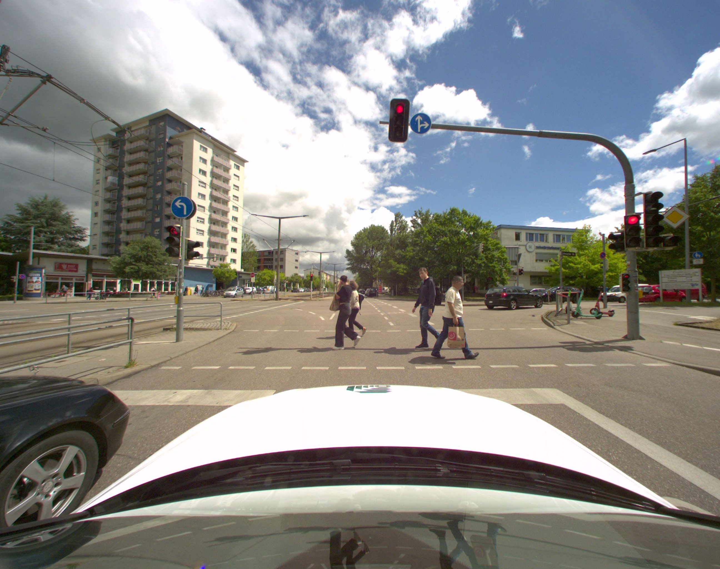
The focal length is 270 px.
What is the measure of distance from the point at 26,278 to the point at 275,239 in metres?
26.2

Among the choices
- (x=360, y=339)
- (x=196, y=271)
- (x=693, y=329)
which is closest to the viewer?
(x=360, y=339)

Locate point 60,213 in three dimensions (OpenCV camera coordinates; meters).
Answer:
(-61.11, -13.83, 54.12)

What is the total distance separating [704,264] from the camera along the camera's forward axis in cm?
1662

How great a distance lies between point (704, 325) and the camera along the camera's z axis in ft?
33.9

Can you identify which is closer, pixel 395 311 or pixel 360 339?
pixel 360 339

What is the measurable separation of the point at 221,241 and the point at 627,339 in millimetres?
73301

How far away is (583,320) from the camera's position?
10.1 m

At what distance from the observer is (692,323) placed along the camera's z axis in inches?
414

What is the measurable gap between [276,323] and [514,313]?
37.3 ft

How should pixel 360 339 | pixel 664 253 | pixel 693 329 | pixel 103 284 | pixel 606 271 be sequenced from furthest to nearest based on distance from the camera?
pixel 103 284 → pixel 606 271 → pixel 664 253 → pixel 693 329 → pixel 360 339

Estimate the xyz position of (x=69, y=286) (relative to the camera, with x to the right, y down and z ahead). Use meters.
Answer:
(-44.30, 0.55, 40.39)

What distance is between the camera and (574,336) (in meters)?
7.61

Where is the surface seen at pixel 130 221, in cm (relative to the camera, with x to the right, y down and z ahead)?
(-5730, -1470, 6581)

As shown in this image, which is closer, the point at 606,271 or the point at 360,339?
the point at 360,339

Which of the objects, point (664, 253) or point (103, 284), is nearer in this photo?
point (664, 253)

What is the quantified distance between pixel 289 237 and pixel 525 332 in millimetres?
25415

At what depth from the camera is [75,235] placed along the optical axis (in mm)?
58390

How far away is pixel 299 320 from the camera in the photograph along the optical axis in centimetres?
1191

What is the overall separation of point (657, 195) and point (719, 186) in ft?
59.7

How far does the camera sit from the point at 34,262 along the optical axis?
3827cm

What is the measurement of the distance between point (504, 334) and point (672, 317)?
33.3ft

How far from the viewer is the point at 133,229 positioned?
6388 centimetres
